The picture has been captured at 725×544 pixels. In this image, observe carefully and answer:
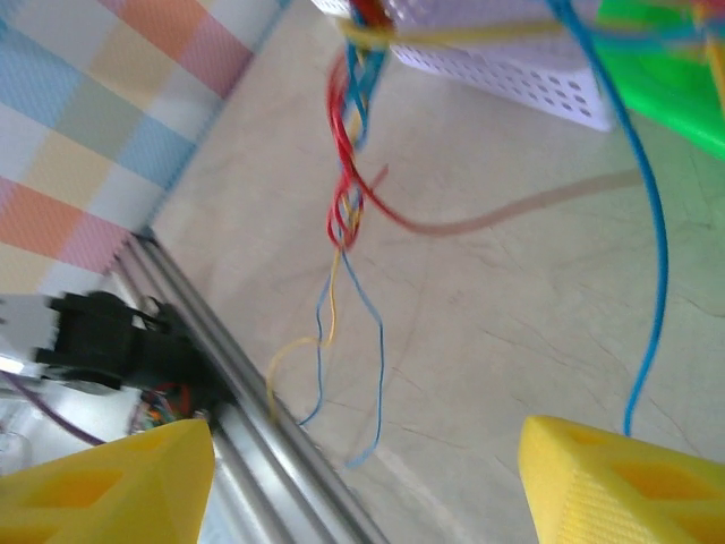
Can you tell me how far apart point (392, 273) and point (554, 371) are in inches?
5.92

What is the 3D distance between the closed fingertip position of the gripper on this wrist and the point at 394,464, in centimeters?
24.9

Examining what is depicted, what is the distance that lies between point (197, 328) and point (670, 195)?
46.5cm

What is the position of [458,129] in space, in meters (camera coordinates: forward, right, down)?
(0.388, 0.088, -0.126)

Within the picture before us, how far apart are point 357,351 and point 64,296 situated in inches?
10.54

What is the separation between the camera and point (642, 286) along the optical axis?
0.867 ft

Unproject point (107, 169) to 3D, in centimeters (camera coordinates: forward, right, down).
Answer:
(65.8, -37.3, -15.5)

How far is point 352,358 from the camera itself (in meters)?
0.372

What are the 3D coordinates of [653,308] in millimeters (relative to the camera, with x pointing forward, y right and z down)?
(257, 173, 21)

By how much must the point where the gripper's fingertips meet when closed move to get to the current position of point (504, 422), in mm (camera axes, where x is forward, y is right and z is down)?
(192, 93, 60)

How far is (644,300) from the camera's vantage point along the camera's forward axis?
0.261 m

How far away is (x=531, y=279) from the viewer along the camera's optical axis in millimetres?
305

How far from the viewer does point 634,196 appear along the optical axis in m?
0.284

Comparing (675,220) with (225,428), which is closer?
(675,220)

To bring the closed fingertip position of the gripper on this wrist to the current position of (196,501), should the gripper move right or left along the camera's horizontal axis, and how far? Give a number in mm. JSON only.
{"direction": "left", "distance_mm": 33}

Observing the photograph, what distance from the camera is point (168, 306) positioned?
0.572 m

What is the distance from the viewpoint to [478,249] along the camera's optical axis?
33.8cm

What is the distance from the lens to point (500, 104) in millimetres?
371

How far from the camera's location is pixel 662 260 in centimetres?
26.3

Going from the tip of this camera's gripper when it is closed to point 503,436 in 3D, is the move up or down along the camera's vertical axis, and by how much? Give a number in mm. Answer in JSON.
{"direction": "down", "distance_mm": 69}

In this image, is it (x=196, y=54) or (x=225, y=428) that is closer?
(x=225, y=428)

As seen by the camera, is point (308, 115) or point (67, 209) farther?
point (67, 209)

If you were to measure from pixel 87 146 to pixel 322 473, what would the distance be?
56.6 centimetres

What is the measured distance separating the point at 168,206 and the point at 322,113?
0.995ft

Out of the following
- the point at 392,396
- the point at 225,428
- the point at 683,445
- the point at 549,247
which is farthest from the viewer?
the point at 225,428

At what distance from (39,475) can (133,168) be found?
2.314 ft

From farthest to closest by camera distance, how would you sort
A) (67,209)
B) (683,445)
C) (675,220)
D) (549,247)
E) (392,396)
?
1. (67,209)
2. (392,396)
3. (549,247)
4. (675,220)
5. (683,445)
